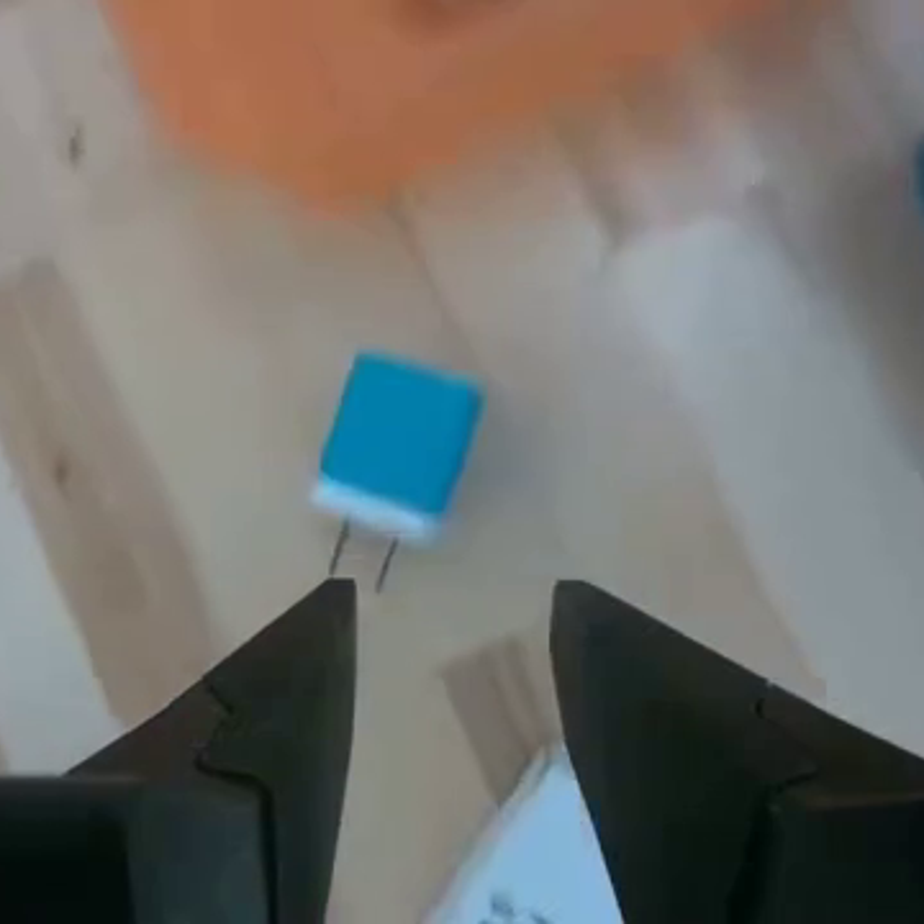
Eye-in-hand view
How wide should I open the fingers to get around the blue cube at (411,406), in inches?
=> Best guess: 1.2 in.
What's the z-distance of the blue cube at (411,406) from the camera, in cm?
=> I'd say 19.0 cm.
